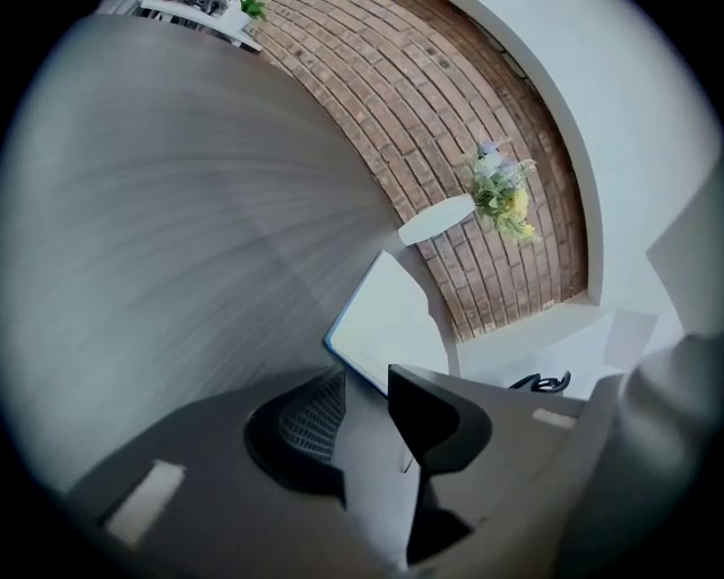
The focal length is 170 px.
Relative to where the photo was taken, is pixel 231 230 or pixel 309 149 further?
pixel 309 149

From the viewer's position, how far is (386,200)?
0.508m

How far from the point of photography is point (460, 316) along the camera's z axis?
0.696m

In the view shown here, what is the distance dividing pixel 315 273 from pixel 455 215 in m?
0.393

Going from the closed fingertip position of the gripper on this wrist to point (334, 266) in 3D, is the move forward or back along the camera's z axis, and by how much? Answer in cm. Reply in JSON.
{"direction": "forward", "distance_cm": 5.9}

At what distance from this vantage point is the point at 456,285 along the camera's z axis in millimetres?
636

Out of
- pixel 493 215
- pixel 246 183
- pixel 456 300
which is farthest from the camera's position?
pixel 456 300

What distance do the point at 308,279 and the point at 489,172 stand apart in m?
0.429

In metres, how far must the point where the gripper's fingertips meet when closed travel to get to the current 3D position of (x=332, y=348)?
0.034

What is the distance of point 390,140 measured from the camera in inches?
18.01

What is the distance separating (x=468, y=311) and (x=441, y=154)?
0.622 metres

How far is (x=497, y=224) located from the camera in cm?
34.5

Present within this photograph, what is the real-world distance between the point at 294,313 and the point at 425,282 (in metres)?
0.442

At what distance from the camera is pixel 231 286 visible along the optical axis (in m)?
0.084

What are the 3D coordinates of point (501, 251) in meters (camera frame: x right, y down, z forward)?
(0.509, -0.126, 0.523)

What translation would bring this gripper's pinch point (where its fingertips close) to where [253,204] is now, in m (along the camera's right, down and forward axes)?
(-0.095, -0.119, 0.005)

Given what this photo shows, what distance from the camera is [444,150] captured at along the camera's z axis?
431 mm

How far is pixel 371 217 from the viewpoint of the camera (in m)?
0.320

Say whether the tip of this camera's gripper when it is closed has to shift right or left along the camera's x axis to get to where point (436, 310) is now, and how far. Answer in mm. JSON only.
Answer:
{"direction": "right", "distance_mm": 202}

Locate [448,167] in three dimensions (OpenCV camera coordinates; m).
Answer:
(0.274, -0.381, 0.453)

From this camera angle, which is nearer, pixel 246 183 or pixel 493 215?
pixel 246 183

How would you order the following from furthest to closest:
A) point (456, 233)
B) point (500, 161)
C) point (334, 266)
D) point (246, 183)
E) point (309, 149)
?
point (456, 233)
point (500, 161)
point (309, 149)
point (334, 266)
point (246, 183)

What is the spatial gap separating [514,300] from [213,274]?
2.924ft

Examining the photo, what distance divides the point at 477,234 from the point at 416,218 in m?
0.293

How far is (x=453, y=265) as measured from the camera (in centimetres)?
60.3

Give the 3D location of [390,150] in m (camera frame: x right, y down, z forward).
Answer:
(0.090, -0.446, 0.474)
